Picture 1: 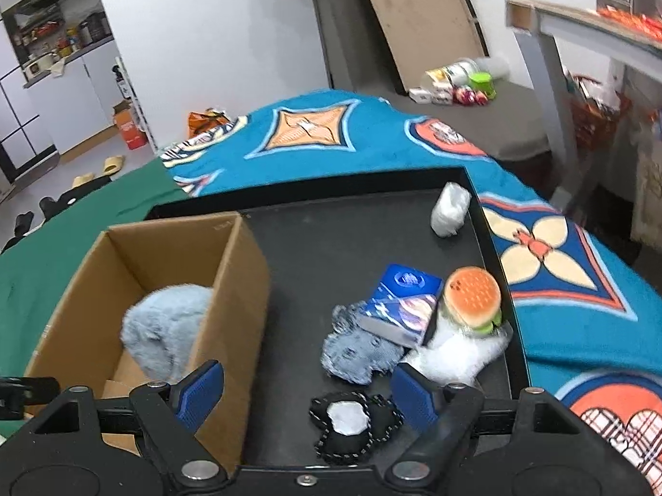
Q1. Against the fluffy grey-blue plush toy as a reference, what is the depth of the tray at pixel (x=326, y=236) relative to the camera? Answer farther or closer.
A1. farther

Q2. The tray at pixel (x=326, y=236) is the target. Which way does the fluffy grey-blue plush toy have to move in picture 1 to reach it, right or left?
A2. right

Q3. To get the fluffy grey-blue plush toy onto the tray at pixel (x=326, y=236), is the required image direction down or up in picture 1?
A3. up

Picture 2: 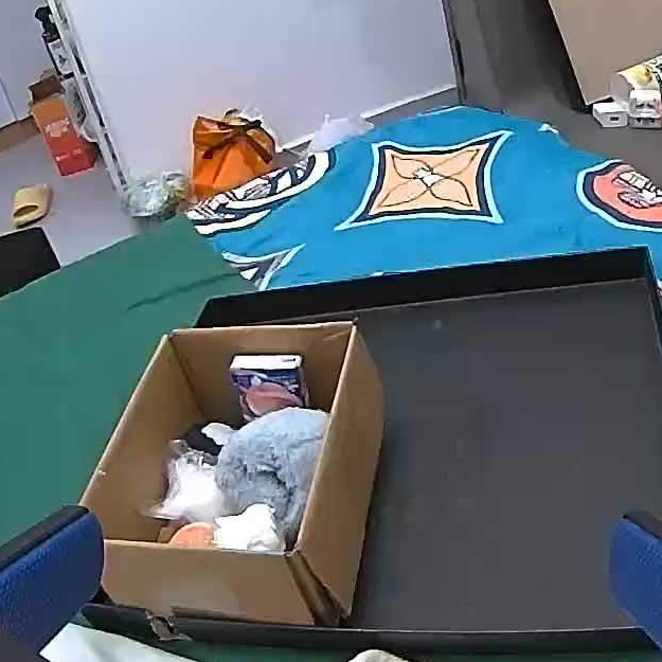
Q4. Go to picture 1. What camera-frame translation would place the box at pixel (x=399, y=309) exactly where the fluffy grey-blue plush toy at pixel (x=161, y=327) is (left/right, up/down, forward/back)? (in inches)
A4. left by 6.8 / down by 0.4 / back by 1.3

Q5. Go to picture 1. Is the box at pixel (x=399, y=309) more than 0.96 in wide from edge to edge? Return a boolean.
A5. True

